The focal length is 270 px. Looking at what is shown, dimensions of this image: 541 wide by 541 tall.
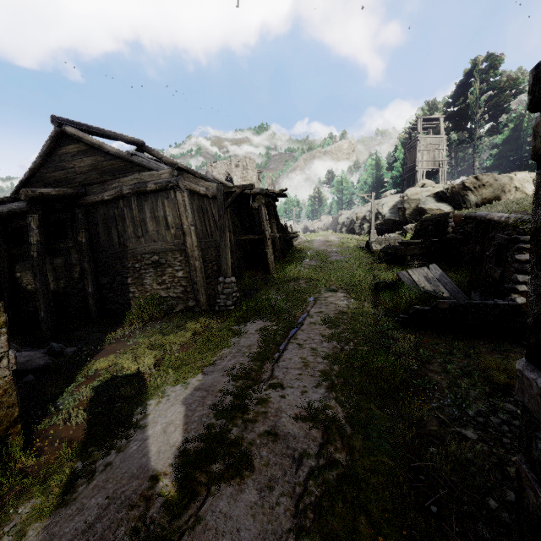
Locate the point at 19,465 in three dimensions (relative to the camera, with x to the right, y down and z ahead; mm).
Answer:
(-3904, 3025, 4199)

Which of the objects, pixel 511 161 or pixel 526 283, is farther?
pixel 511 161

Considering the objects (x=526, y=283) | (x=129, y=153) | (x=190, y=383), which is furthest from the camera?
(x=129, y=153)

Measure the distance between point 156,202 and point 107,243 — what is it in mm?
2961

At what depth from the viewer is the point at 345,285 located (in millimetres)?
11992

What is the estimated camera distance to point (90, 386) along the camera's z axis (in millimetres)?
6207

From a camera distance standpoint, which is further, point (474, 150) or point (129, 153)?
point (474, 150)

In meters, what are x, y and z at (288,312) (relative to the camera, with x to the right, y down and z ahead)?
(0.63, 1.45, 9.34)

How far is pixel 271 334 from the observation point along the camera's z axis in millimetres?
7906

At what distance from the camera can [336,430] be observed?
433 cm

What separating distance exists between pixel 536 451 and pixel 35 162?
55.1 feet

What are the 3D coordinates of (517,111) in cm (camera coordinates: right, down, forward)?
(4253, -2741, 4653)

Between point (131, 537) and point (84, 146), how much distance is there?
13200 mm

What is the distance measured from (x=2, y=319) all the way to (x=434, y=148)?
1569 inches

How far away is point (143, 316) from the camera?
10570 millimetres

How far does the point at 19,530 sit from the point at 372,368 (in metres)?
5.78

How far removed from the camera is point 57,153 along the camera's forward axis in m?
11.6

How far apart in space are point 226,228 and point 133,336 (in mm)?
4994

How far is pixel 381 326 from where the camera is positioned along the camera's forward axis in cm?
800

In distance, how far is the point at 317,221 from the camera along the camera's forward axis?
68.8m

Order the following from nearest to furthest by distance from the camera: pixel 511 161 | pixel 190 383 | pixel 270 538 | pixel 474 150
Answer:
pixel 270 538 → pixel 190 383 → pixel 474 150 → pixel 511 161

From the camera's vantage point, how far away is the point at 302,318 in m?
8.95

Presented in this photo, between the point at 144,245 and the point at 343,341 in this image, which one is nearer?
the point at 343,341
